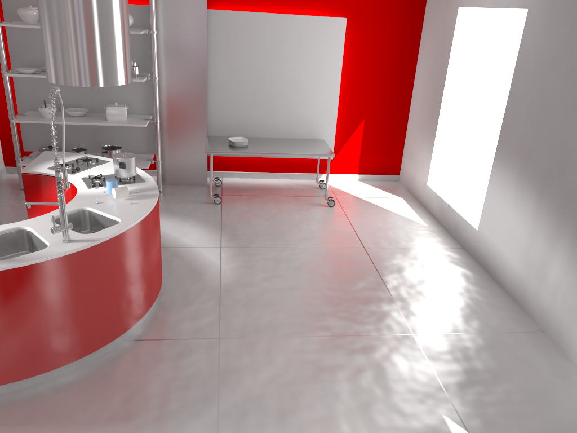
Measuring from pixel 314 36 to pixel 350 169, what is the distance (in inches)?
78.0

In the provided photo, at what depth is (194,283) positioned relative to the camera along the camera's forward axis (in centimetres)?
440

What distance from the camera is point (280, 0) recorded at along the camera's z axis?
20.6 ft

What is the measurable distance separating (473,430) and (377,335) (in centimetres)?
101

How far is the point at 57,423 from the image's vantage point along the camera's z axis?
289 centimetres

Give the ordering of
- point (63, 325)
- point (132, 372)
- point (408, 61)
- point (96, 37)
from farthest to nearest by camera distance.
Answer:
point (408, 61)
point (96, 37)
point (132, 372)
point (63, 325)

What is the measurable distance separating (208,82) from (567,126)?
4.11 meters

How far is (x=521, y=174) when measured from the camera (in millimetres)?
4378

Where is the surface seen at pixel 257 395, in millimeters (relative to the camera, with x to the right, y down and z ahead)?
(-200, 1144, 3195)

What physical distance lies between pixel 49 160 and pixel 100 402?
7.91 feet

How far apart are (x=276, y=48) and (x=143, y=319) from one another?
3.84 metres

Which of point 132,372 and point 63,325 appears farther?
point 132,372

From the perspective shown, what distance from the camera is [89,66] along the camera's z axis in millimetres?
3700

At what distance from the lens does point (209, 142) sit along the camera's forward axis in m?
6.20

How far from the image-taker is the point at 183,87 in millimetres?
6191

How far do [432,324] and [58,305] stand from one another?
2773 mm

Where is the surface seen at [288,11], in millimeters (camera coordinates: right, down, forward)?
(4, -2594, 6329)

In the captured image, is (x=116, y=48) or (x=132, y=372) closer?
(x=132, y=372)

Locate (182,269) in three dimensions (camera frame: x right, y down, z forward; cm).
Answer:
(-98, 49, 461)

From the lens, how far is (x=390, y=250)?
207 inches

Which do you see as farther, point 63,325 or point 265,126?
point 265,126

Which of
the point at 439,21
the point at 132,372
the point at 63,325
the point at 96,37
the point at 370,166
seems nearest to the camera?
the point at 63,325

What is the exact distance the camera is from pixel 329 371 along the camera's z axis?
3.45 m
